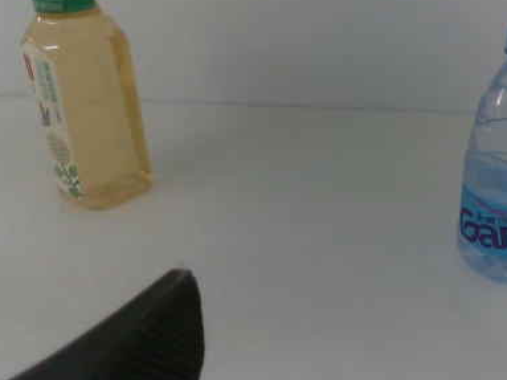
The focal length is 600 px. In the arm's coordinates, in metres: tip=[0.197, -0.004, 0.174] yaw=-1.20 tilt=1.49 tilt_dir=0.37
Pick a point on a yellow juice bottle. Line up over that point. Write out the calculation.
Yellow juice bottle: pixel (77, 68)
Going straight down, the gripper lands: below the image
Offset right in the image ≈ -0.193 m
Offset up in the image ≈ 0.293 m
Image right, in the arm's axes = (cos(yaw), sin(yaw)) = (cos(-1.20), sin(-1.20)) = (0.362, -0.932)
Image up, in the arm's axes = (-sin(yaw), cos(yaw)) = (0.932, 0.362)
Move = offset right * image right + offset up * image up = -0.193 * (0.362, -0.932) + 0.293 * (0.932, 0.362) = (0.203, 0.286) m
Target = tip + move = (0.197, -0.004) + (0.203, 0.286) = (0.400, 0.282) m
Length of the move = sqrt(0.203^2 + 0.286^2) = 0.351 m
Lined up before moving (within 0.02 m)? 0.351 >= 0.02, so no
